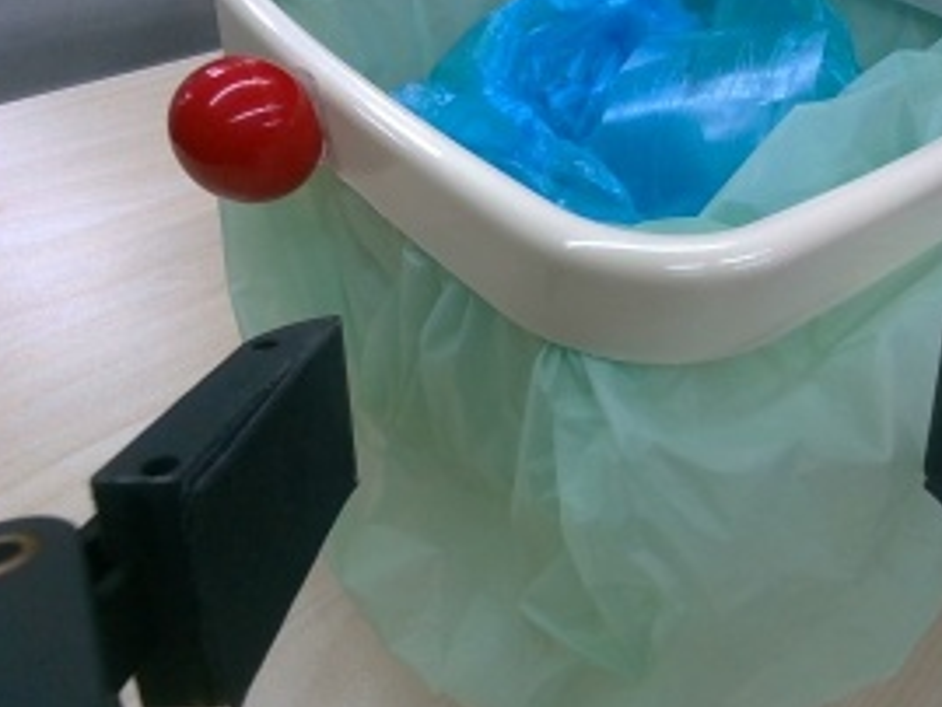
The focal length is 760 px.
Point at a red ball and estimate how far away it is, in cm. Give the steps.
Pixel: (243, 117)
Edges: (245, 57), (245, 201)
Apparent span = 201 - 57 = 144 px
Real span: about 2.7 cm
Distance from the camera = focal length * real span / apparent span = 760 * 2.7 / 144 = 14.2 cm
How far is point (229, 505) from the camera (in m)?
0.070
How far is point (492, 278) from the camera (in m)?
0.120
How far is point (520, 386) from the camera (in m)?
0.125
